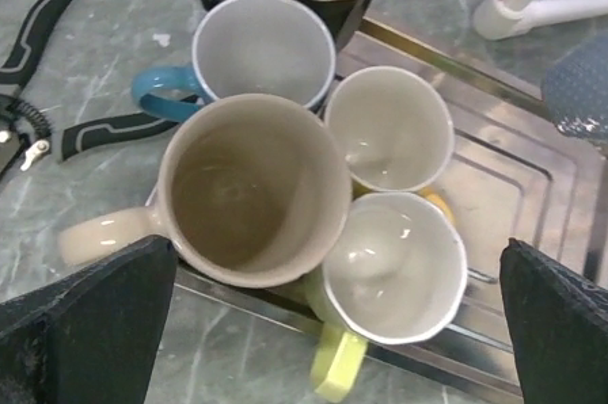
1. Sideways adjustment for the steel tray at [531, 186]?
0.146 m right
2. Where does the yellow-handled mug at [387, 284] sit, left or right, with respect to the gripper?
right
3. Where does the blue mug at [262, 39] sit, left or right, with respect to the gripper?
left
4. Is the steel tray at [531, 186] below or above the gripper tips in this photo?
above
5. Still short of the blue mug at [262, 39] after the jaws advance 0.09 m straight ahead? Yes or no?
yes
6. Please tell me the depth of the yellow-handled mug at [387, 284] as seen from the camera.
0.413 m
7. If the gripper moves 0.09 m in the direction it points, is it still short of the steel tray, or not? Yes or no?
yes
